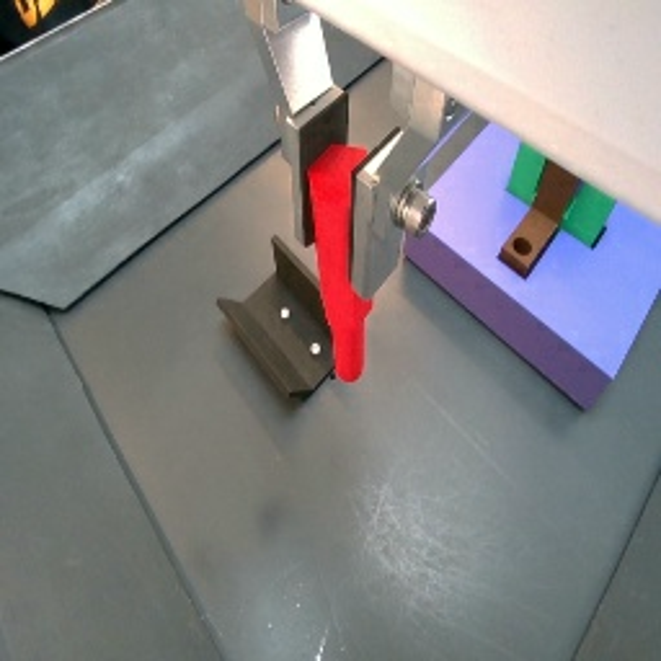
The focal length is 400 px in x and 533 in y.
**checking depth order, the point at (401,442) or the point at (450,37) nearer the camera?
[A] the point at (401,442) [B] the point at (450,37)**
B

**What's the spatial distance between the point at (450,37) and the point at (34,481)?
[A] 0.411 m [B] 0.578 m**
A

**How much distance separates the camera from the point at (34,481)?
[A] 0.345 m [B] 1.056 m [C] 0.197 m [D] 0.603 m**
A

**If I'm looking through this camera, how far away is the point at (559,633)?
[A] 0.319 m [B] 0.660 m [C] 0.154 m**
A

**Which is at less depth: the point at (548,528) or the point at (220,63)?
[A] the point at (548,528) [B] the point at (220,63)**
A

